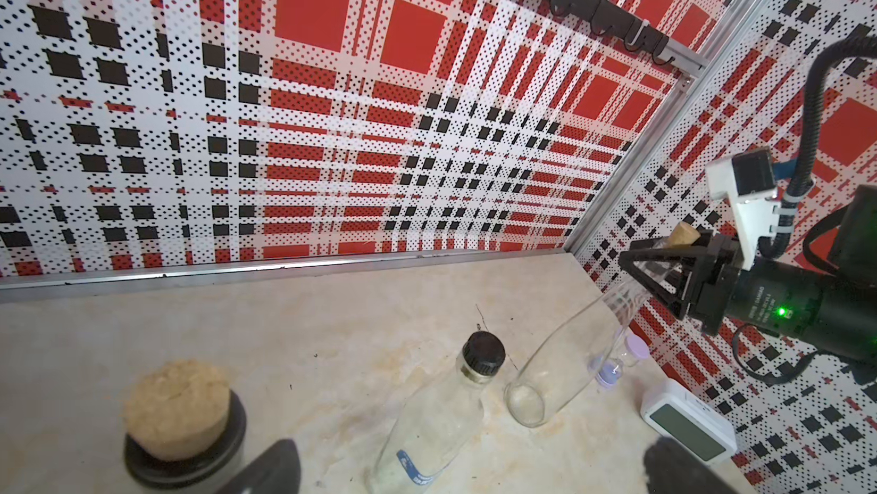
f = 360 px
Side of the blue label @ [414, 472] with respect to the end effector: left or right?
left
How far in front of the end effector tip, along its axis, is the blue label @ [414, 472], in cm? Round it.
about 13 cm
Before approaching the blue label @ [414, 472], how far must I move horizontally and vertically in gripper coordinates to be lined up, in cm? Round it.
left by 5 cm, down by 20 cm
